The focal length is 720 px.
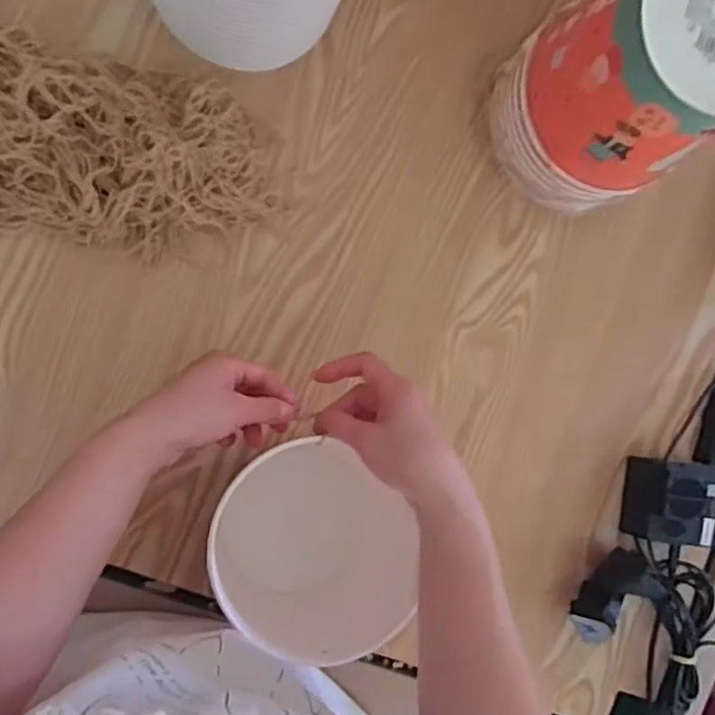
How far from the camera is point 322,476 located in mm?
628

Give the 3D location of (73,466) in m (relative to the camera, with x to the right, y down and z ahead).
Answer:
(-0.175, 0.067, 0.424)

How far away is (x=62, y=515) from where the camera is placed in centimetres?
41.1

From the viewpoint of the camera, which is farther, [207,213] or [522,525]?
[522,525]

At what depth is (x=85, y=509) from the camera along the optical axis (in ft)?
1.367

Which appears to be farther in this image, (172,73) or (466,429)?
(466,429)

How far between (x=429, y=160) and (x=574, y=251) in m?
0.167

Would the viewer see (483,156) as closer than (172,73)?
No

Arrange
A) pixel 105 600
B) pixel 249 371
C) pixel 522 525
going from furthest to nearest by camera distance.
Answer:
pixel 522 525, pixel 105 600, pixel 249 371

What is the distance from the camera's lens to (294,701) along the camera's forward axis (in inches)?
17.24

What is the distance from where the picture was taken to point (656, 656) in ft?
2.332

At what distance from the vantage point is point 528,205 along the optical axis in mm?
699

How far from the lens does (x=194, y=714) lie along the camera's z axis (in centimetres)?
33.9

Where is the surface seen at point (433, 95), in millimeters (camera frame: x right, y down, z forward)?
(65, -232, 677)

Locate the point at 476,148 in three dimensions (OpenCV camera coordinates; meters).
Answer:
(0.105, -0.188, 0.686)

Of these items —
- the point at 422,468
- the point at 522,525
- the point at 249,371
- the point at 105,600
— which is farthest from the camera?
the point at 522,525

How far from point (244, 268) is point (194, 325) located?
66 mm

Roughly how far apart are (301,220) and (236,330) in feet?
0.373

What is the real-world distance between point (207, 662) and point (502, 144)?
500mm

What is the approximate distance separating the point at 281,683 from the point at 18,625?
169 mm

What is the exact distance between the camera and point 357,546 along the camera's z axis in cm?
63.0

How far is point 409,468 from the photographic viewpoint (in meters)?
0.457

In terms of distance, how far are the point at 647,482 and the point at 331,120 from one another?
0.438 m
